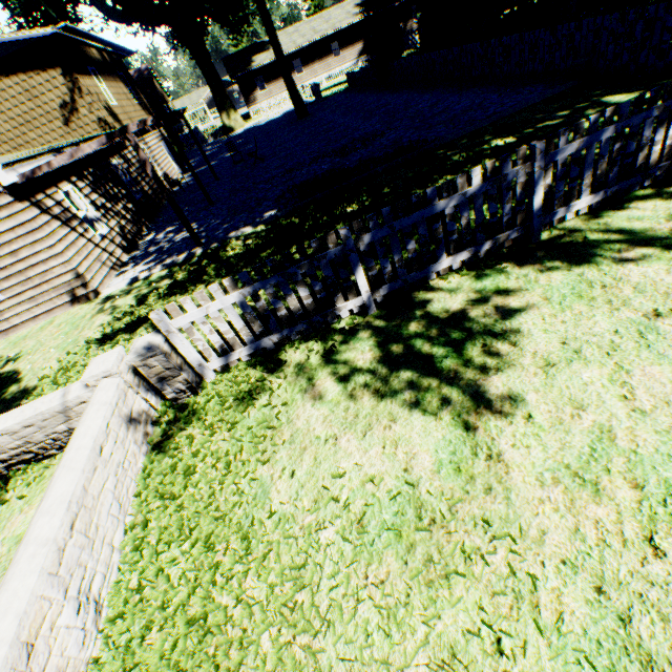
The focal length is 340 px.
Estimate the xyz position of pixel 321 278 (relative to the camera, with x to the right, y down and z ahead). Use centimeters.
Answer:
(-25, -102, 600)

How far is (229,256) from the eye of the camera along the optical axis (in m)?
8.28

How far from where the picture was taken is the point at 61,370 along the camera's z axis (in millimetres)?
6867

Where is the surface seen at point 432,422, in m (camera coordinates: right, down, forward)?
(0.92, 0.83, 3.23)

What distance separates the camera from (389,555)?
99.8 inches

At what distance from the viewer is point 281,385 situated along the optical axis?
4.31 m

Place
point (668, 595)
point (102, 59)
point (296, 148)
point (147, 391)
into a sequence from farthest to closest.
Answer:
point (102, 59) → point (296, 148) → point (147, 391) → point (668, 595)

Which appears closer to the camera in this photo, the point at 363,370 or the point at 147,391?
the point at 363,370

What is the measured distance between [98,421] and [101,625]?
1845 mm

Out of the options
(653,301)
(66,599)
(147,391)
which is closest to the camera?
(66,599)

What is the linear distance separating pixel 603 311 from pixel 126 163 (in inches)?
731

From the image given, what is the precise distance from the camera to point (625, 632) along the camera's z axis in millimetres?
1882

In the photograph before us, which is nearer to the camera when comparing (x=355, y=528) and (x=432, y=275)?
(x=355, y=528)

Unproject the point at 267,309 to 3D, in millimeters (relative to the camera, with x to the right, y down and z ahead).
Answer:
(-913, -355, 4461)

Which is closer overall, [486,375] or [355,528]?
[355,528]

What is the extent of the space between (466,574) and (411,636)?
525 mm

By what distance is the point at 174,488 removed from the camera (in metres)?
3.57

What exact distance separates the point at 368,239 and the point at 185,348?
9.00 ft

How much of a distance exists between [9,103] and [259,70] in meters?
34.6

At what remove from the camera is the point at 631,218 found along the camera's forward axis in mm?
4414

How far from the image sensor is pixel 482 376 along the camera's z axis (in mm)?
3414

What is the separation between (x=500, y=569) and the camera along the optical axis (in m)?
2.26

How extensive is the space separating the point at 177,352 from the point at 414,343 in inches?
124
